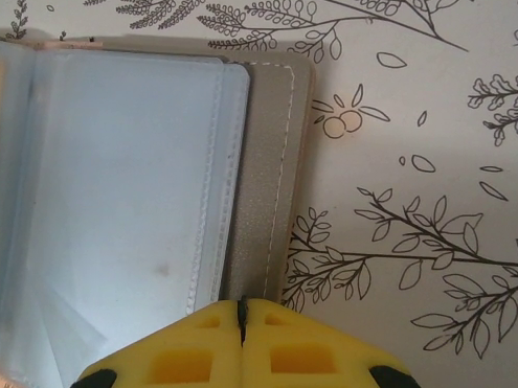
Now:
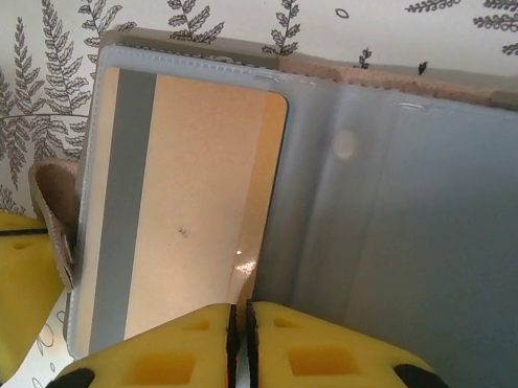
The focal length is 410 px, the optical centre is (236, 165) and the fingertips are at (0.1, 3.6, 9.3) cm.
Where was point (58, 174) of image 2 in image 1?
out of view
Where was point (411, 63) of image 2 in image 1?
[85, 36]
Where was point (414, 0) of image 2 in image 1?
out of view
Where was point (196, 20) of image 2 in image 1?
out of view
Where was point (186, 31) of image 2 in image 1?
out of view
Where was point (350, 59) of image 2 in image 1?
[54, 37]
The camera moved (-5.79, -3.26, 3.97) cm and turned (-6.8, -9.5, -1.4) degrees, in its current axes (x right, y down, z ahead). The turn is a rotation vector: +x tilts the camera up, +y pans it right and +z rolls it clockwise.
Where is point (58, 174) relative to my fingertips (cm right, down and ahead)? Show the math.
Match in image 1: out of view, so can't triangulate
Depth ~ 13.6 cm
Right of the camera = (x - centre x) * depth / focal length = (58 - 236) * 13.6 / 410 = -5.9 cm
Down from the camera = (y - centre y) * depth / focal length = (174 - 165) * 13.6 / 410 = 0.3 cm
From the fingertips = (right, down, depth) - fingertips = (-5.9, 0.3, 13.6) - (0.1, 3.6, 9.3) = (-6.0, -3.3, 4.3) cm
Would closing now pinch that exact spot? no
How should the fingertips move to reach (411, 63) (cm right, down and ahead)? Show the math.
Match in image 1: (85, 36)
Lens distortion: small
With the camera's turn undone = (85, 36) rotated by (6.8, 9.5, 1.4) degrees = (157, -15)
Disparity in x = 157 - 411 = -254 px
Pixels from centre = 157 - 236 = -79 px
Depth = (focal length * move right - pixels from centre * move ahead) / disparity = (410 * (-5.79) - (-79) * 3.97) / (-254) = (-2373.9 - (-313.63)) / (-254) = -2060.27 / (-254) = 8.1 cm
Right of the camera = (x - centre x) * depth / focal length = (411 - 236) * 8.1 / 410 = 3.5 cm
Down from the camera = (y - centre y) * depth / focal length = (63 - 165) * 8.1 / 410 = -2.0 cm
From the fingertips = (right, down, depth) - fingertips = (3.5, -2.0, 8.1) - (0.1, 3.6, 9.3) = (3.4, -5.6, -1.2) cm
Would closing now pinch that exact spot? no
